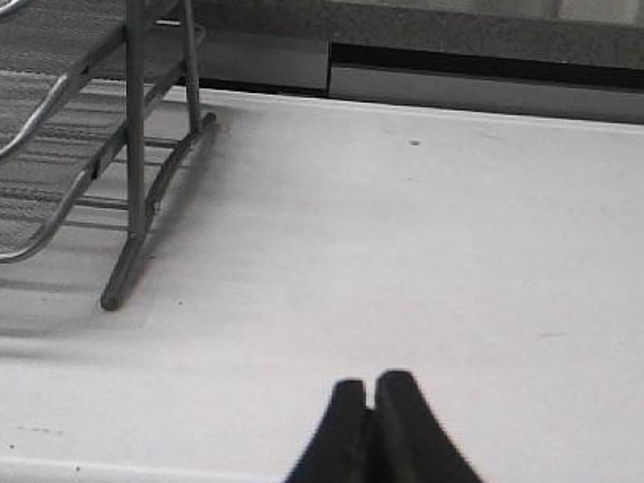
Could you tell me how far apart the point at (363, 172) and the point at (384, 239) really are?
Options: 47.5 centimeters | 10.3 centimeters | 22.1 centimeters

10.3 centimeters

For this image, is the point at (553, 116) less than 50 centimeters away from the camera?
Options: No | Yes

No

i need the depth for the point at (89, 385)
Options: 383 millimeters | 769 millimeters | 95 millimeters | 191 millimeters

383 millimeters

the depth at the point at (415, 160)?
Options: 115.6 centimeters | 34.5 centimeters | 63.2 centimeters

63.2 centimeters

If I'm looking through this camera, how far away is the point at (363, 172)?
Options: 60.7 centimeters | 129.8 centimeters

60.7 centimeters

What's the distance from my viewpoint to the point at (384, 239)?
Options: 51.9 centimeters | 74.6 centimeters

51.9 centimeters

